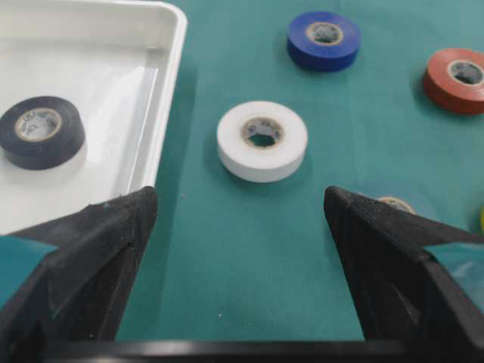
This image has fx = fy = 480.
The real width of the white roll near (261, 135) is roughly 7.4 cm.
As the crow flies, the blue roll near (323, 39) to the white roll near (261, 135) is 14.3 cm.
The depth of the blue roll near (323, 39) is 49.5 cm.
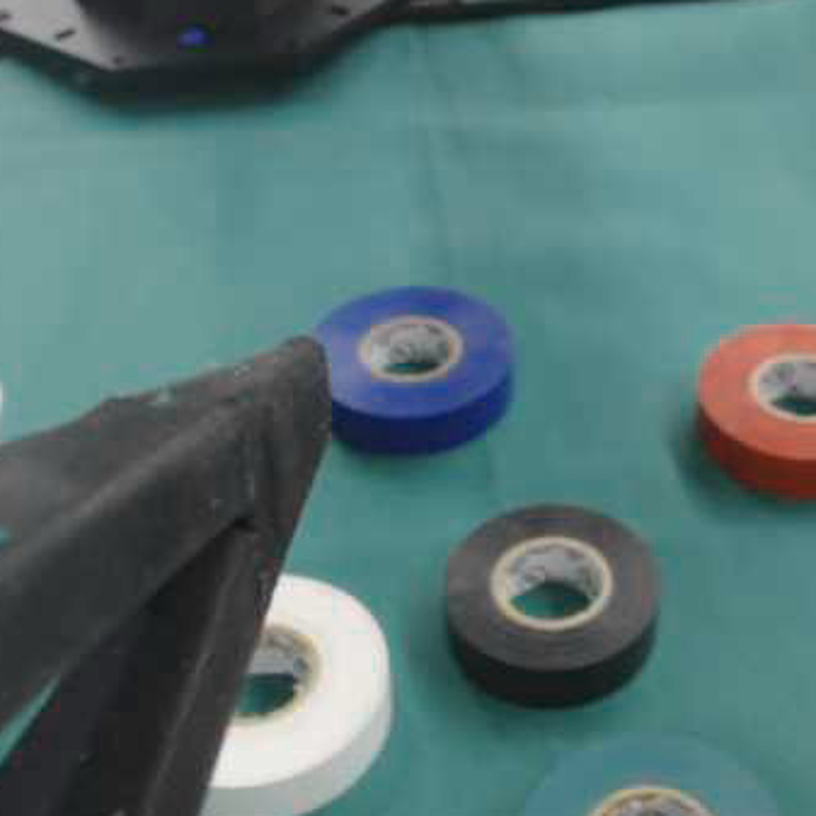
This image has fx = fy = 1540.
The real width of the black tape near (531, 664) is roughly 6.4 cm.
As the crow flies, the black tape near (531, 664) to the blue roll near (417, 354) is 16.5 cm.
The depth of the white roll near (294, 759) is 42.0 cm.
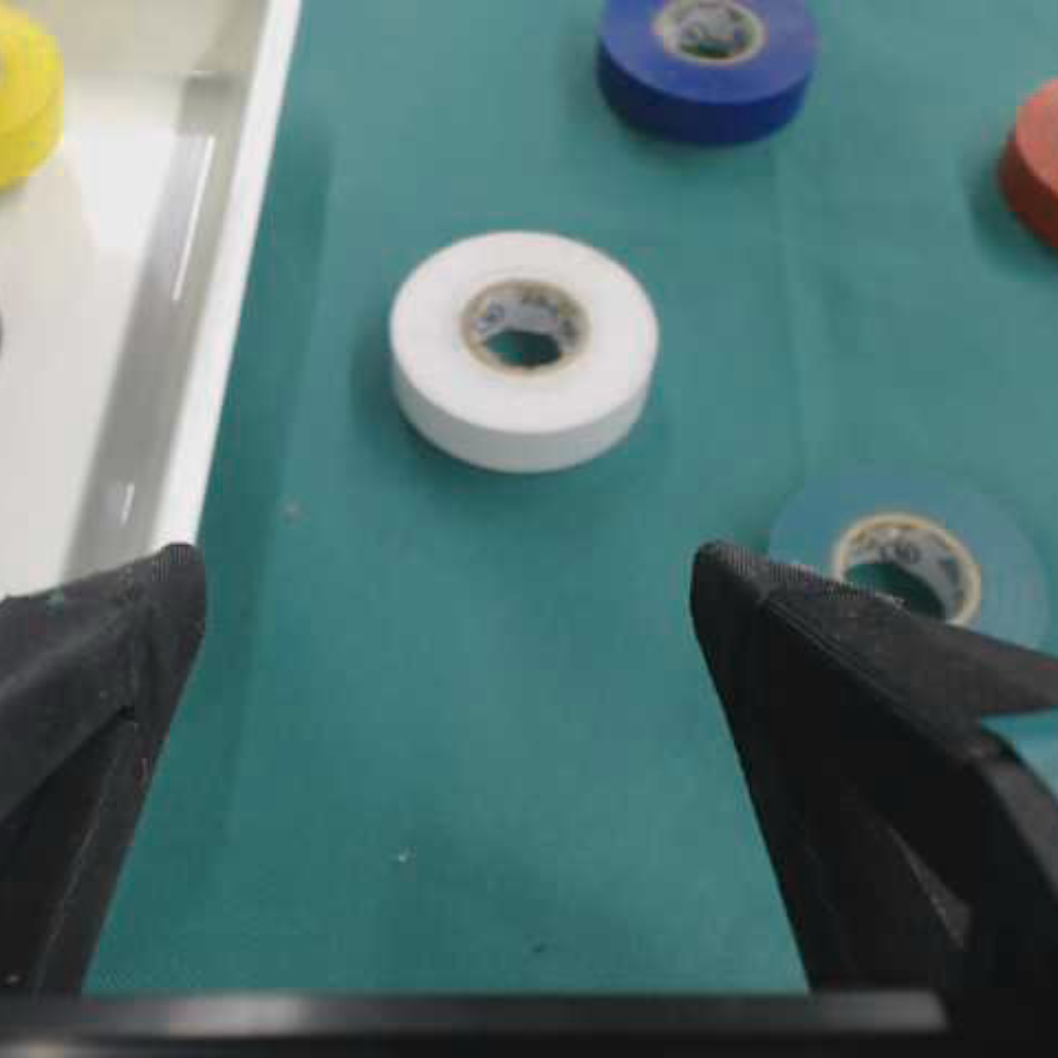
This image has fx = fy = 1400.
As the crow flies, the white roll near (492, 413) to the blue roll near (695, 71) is 16.2 cm.
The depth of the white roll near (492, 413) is 38.2 cm.
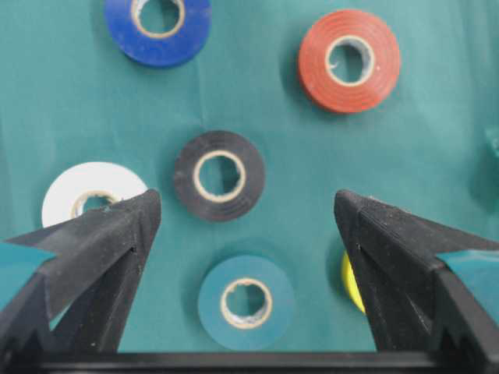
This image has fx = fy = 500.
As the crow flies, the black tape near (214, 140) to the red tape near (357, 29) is 13.5 cm.
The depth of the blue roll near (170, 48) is 36.0 cm.
